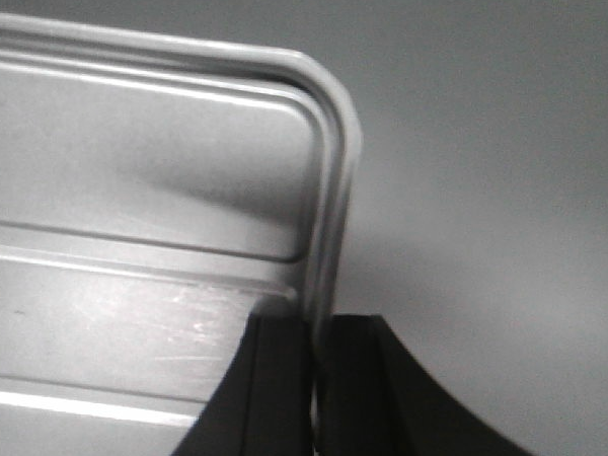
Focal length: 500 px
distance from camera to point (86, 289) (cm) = 14.0
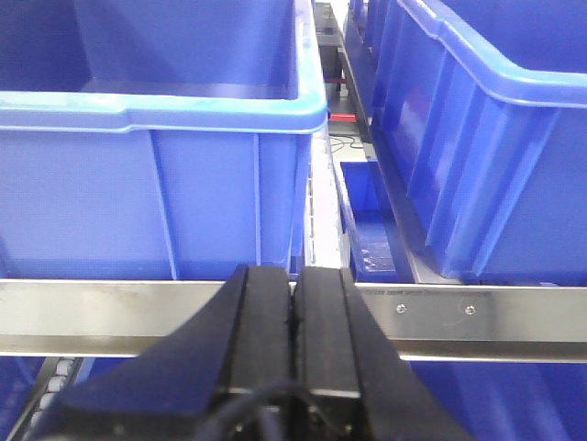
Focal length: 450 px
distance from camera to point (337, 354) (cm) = 8.3
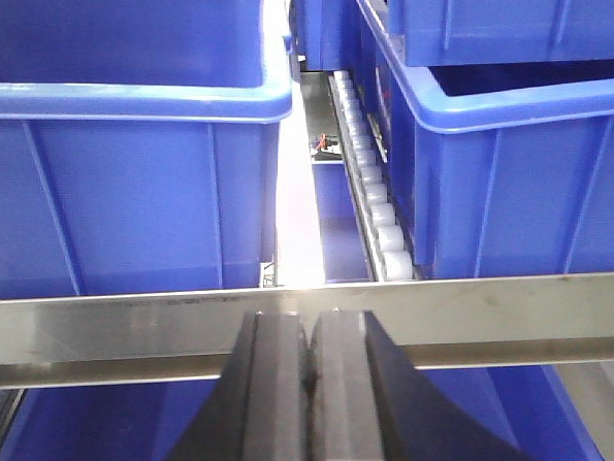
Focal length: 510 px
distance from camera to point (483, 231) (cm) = 35.2
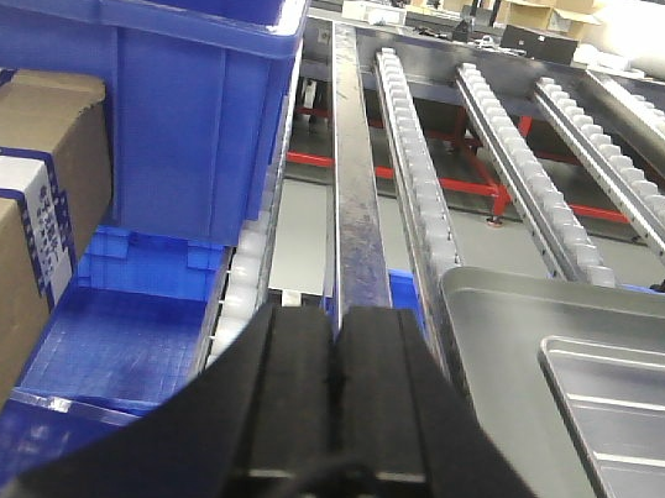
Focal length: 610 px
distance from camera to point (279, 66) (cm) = 38.8
